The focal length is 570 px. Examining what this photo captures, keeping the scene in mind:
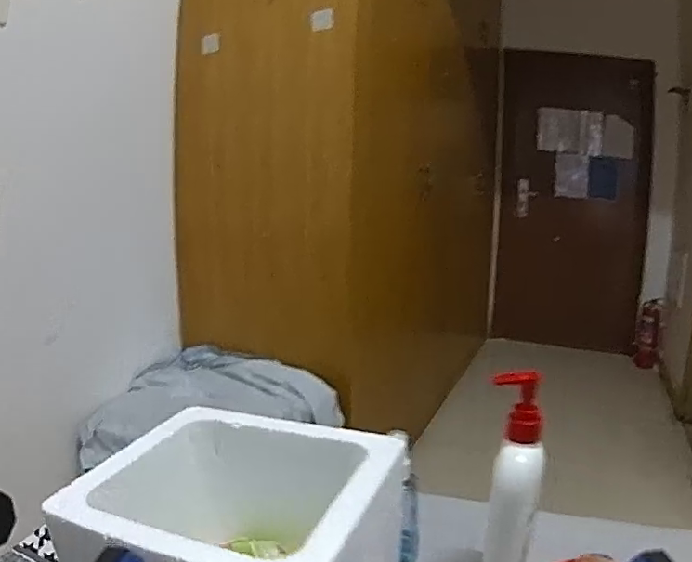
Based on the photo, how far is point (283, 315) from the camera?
1.621m

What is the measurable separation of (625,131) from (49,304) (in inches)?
136.90

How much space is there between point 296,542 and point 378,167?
1.374 m

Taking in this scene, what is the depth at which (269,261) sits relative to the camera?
5.279 feet

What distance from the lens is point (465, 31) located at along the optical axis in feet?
8.509

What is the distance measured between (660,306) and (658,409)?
94.9 centimetres

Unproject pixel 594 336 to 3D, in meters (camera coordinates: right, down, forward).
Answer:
(1.702, 0.341, 3.651)

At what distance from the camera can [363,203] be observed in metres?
1.574

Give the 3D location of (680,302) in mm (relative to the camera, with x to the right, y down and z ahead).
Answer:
(1880, 51, 2832)

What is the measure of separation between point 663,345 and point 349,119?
8.898 feet

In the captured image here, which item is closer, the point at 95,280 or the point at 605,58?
the point at 95,280

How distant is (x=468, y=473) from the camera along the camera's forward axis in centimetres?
207.1

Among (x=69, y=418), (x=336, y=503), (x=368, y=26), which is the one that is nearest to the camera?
(x=336, y=503)

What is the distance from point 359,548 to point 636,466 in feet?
7.358

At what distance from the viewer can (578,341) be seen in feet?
12.141

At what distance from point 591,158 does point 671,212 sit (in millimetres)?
642

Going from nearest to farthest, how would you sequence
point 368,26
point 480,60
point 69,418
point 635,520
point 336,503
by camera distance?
1. point 336,503
2. point 69,418
3. point 368,26
4. point 635,520
5. point 480,60

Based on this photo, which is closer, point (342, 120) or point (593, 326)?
point (342, 120)

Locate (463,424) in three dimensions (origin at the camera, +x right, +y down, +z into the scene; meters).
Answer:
(0.545, 0.654, 2.531)

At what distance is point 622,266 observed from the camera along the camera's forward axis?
3520mm

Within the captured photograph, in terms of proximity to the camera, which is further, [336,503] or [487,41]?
[487,41]

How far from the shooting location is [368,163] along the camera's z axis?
5.188ft

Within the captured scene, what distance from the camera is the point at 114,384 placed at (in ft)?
4.906
